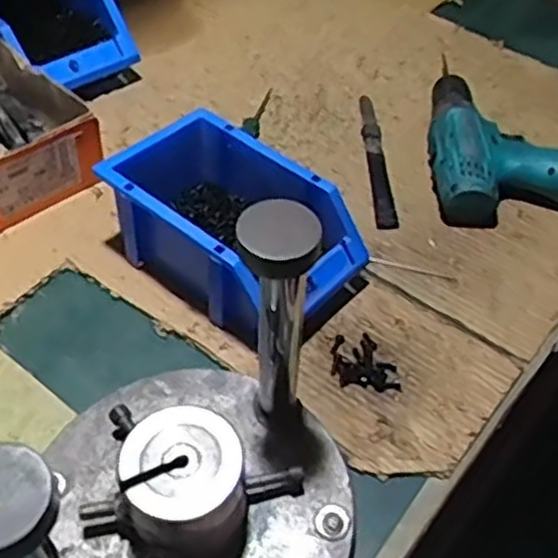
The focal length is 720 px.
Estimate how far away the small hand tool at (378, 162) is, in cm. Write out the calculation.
Opposite edges: (364, 95), (388, 229)
Actual size parallel to the image plane ≈ 12.9 cm
Size in the image = √((388 - 364)² + (229 - 95)²) = 136 px
Depth = focal length × actual size / size in the image = 720 × 12.9 / 136 = 68.3 cm
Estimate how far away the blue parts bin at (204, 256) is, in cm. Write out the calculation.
Opposite edges: (124, 149), (342, 305)
Actual size parallel to the image plane ≈ 20.3 cm
Size in the image = √((342 - 124)² + (305 - 149)²) = 268 px
Depth = focal length × actual size / size in the image = 720 × 20.3 / 268 = 54.5 cm
